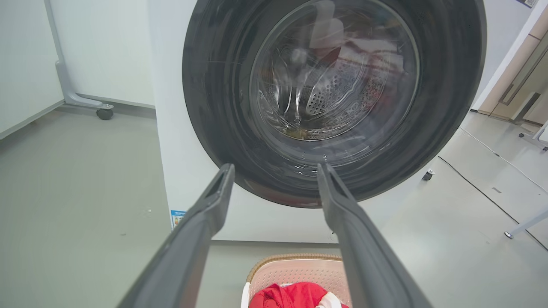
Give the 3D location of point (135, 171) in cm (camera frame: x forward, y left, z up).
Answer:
(72.5, 48.7, -2.5)

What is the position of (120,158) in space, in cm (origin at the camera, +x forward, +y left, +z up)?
(75.1, 56.3, 2.2)

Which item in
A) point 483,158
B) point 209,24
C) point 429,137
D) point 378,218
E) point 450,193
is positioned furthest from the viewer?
point 483,158

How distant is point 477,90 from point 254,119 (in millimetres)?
411

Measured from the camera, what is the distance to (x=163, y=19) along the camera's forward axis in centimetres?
27.6

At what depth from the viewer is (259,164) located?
419 mm

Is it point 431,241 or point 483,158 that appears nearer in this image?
point 431,241

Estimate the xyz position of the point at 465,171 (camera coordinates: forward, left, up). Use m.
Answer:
(1.513, -1.429, -0.052)

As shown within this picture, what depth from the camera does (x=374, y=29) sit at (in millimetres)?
319

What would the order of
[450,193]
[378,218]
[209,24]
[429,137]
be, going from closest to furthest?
[209,24] → [429,137] → [378,218] → [450,193]

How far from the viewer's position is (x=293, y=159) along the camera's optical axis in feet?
1.45

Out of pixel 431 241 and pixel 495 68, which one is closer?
pixel 495 68

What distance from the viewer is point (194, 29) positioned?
10.60 inches

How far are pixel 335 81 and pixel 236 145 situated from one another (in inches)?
8.92

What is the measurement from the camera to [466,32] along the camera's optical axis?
28.6 centimetres

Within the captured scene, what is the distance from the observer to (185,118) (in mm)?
364

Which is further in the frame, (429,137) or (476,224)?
(476,224)

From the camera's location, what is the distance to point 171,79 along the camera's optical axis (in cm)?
32.2

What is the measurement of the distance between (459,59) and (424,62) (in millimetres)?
47

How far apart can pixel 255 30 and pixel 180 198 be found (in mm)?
383

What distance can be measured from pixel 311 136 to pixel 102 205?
615mm

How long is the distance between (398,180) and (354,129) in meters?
0.15

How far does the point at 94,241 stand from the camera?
0.50 metres
